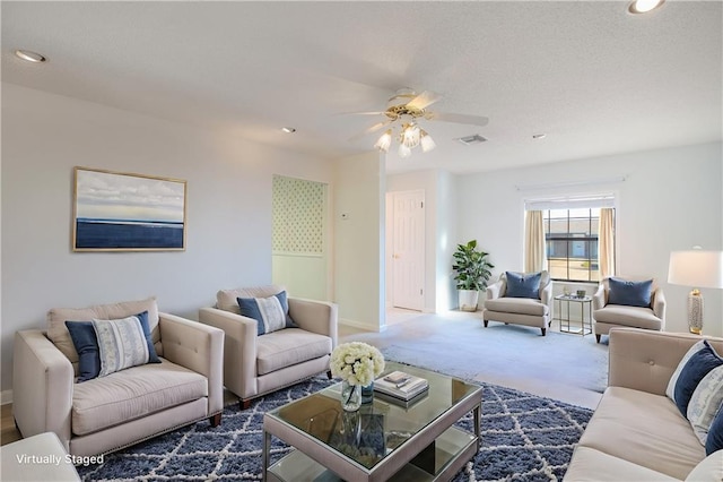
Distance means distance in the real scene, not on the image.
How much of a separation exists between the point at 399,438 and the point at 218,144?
137 inches

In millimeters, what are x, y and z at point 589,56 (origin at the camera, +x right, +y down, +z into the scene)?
(1475, -1197, 2350)

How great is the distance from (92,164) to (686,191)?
6716 millimetres

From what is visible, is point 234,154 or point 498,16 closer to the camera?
point 498,16

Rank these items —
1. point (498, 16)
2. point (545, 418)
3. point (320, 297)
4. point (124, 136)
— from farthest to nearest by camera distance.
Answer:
point (320, 297)
point (124, 136)
point (545, 418)
point (498, 16)

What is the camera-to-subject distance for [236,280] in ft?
13.5

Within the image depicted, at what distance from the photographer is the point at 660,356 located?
6.73 feet

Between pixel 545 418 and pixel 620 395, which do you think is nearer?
pixel 620 395

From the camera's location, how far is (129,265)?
332 cm

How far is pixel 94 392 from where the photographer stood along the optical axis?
2006 mm

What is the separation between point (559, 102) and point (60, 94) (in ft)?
13.7

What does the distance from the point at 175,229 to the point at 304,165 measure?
6.26 ft

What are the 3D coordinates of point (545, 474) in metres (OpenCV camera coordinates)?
(0.97, 1.23, 1.91)

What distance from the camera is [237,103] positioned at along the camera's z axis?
313cm

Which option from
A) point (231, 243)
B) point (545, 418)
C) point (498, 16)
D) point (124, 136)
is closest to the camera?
point (498, 16)

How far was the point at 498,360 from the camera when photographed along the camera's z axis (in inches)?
150

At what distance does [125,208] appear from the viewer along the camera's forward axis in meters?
3.28

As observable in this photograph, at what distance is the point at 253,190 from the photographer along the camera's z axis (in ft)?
14.0

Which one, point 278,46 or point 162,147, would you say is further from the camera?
point 162,147

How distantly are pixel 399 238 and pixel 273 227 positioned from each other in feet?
7.69

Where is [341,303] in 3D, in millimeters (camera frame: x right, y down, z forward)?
(-292, 925, 5352)

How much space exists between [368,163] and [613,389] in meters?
3.71

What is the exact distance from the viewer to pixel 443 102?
3131 mm
